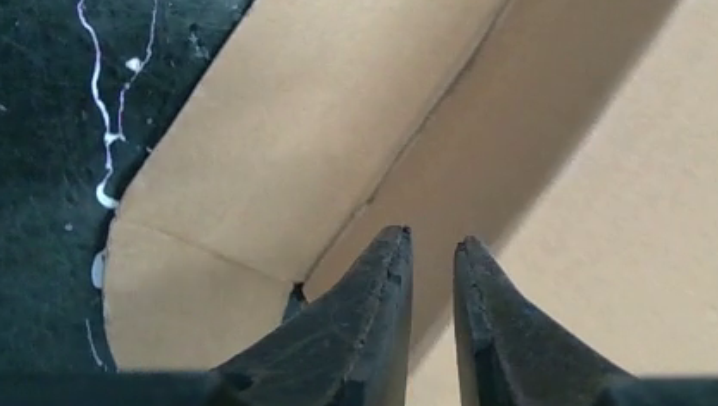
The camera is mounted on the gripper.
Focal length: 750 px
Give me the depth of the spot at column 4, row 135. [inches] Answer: 7.4 inches.
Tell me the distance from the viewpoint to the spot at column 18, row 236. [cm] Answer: 19.8 centimeters.
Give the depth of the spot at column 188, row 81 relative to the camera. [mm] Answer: 195 millimeters.
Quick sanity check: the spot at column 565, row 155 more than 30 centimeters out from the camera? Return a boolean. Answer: False
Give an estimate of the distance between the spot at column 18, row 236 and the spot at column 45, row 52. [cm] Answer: 4.8 centimeters.
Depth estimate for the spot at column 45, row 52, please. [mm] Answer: 182 millimeters.
